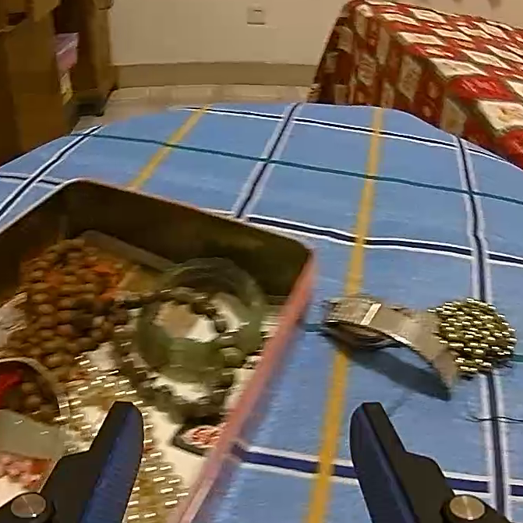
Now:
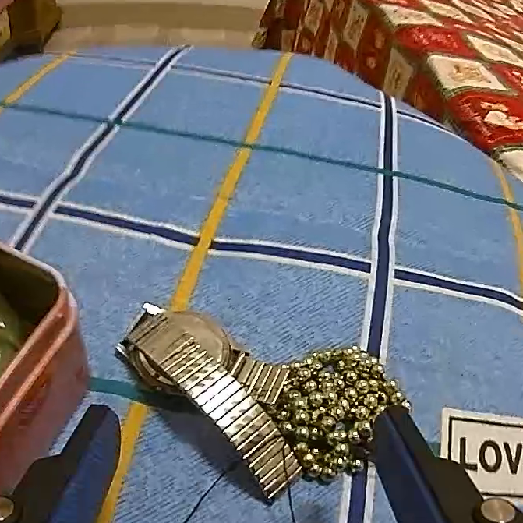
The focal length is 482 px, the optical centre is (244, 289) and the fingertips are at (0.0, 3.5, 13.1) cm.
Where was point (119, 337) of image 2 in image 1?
[318, 299]
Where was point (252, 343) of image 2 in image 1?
[407, 299]
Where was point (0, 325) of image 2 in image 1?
[242, 289]
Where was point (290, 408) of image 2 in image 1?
[444, 332]
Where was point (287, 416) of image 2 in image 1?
[443, 337]
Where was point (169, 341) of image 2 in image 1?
[361, 301]
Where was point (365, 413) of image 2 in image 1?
[488, 335]
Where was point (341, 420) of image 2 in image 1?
[475, 339]
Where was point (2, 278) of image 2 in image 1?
[239, 257]
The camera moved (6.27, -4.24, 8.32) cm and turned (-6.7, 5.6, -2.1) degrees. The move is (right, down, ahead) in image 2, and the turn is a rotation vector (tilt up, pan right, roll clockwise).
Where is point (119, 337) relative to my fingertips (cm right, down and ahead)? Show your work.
Same point in image 1: (318, 299)
Lens distortion: small
Corrected for the turn = (318, 299) rotated by (6.7, -5.6, 2.1) degrees = (271, 244)
Shift in x = 271 - 119 = 152 px
Pixels from centre = 271 - 244 = 27 px
Depth = (focal length · move right - pixels from centre · move ahead) / shift = (482 · 6.27 - 27 · 8.32) / 152 = (3022.14 - 224.64) / 152 = 2797.5 / 152 = 18.4 cm
Right of the camera = (x - centre x) · depth / focal length = (119 - 244) · 18.4 / 482 = -4.8 cm
Down from the camera = (y - centre y) · depth / focal length = (337 - 289) · 18.4 / 482 = 1.8 cm
Offset = (right, down, depth) - fingertips = (-4.8, 1.8, 18.4) - (0.0, 3.5, 13.1) = (-4.8, -1.7, 5.3) cm
Would closing now pinch that exact spot? no
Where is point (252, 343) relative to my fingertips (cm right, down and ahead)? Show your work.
Same point in image 1: (407, 299)
Lens distortion: too large to triangulate
Estimated depth ≈ 17.9 cm
Right of the camera = (x - centre x) · depth / focal length = (252 - 244) · 17.9 / 482 = 0.3 cm
Down from the camera = (y - centre y) · depth / focal length = (343 - 289) · 17.9 / 482 = 2.0 cm
Offset = (right, down, depth) - fingertips = (0.3, 2.0, 17.9) - (0.0, 3.5, 13.1) = (0.3, -1.5, 4.8) cm
Would closing now pinch that exact spot? no
